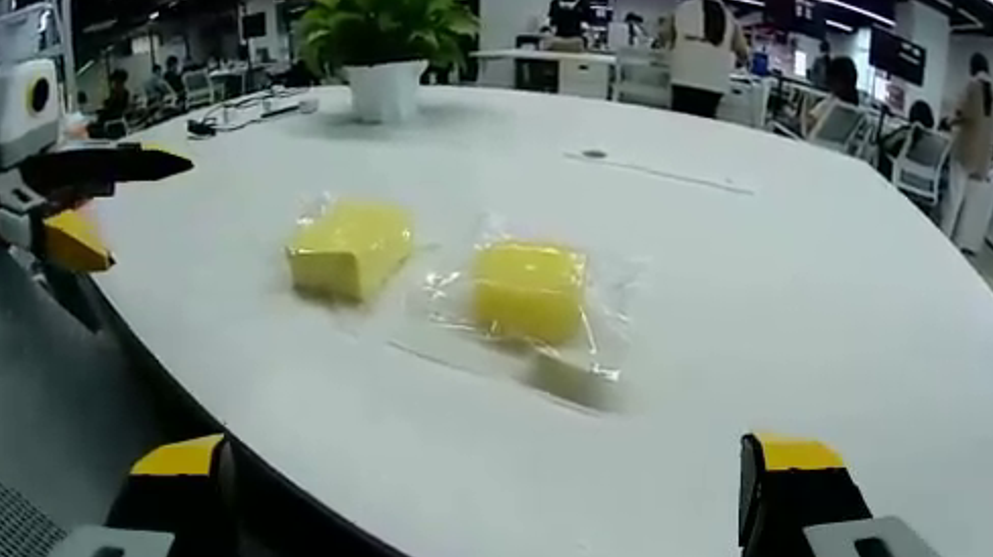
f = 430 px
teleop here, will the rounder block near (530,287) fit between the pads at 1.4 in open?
nope
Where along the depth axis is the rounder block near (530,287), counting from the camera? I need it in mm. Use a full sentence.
The estimated depth of the rounder block near (530,287) from the camera is 264 mm.
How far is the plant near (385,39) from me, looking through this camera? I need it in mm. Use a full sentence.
The plant near (385,39) lies at roughly 733 mm from the camera.
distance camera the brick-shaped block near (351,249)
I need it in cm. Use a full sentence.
The estimated depth of the brick-shaped block near (351,249) from the camera is 30.5 cm.
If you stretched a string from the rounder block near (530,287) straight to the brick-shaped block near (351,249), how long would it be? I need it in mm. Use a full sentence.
As the crow flies, the rounder block near (530,287) to the brick-shaped block near (351,249) is 135 mm.
